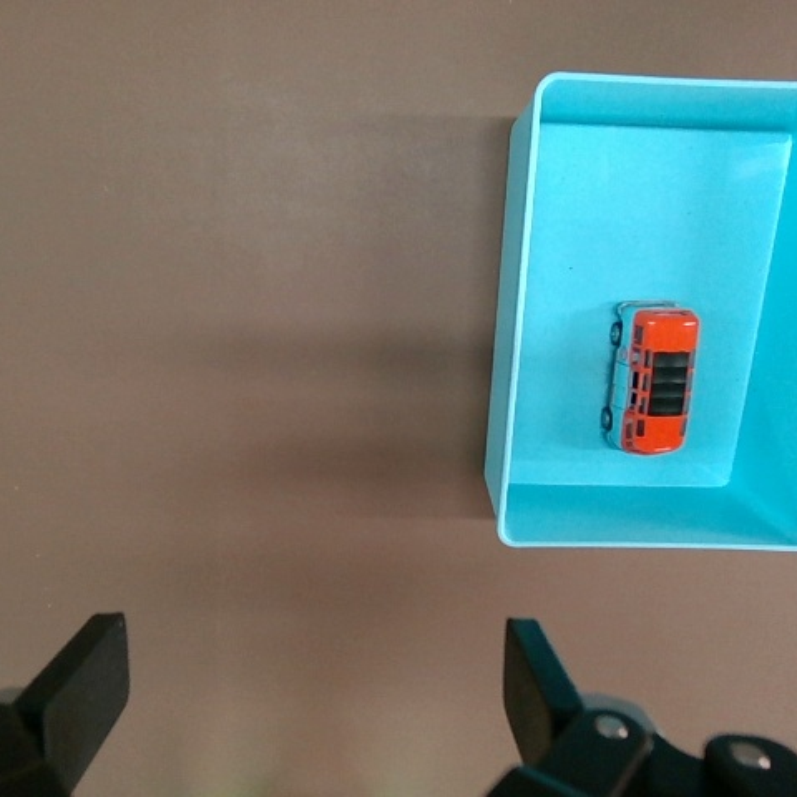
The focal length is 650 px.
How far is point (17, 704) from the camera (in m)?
0.113
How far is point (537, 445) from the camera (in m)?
0.557
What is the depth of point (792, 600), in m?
0.593
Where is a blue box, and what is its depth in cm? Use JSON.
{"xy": [723, 198], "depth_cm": 51.2}
